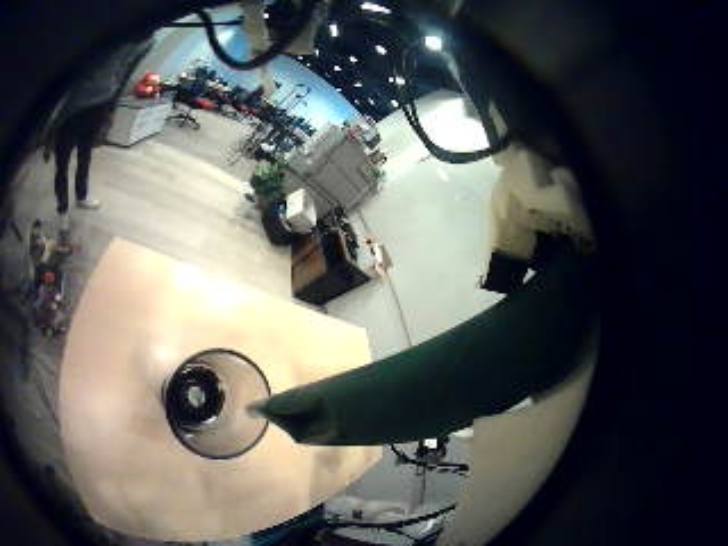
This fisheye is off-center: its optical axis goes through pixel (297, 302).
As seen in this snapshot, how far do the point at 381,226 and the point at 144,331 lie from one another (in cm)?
204.0

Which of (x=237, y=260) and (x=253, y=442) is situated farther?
(x=237, y=260)

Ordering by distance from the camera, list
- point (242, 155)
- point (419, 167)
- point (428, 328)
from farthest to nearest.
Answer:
point (242, 155)
point (419, 167)
point (428, 328)

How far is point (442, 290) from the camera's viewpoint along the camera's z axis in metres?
1.036

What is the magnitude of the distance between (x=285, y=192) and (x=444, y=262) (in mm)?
1755

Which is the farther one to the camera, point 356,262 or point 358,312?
point 358,312

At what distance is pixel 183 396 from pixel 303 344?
16.86 inches

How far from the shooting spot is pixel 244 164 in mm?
2198

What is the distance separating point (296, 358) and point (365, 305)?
3.926 ft

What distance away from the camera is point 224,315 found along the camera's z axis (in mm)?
443

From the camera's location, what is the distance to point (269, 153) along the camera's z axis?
2361mm

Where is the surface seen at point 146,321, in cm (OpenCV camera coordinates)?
(-33.3, 4.3, 30.0)

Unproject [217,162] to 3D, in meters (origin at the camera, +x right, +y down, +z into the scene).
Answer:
(-1.089, -1.933, 1.778)

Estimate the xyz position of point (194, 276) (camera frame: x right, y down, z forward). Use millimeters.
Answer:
(-280, -72, 423)

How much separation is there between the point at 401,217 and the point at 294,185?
120.6 cm

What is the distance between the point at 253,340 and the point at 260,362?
0.223ft

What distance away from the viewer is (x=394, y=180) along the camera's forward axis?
1613 millimetres

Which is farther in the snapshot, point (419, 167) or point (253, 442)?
point (419, 167)

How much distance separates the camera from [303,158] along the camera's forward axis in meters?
1.431

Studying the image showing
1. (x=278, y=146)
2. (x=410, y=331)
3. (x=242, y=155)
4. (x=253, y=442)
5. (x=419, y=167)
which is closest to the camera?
(x=253, y=442)

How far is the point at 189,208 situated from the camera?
1279 millimetres

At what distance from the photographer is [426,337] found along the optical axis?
3.428ft

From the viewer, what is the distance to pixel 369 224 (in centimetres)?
175.8
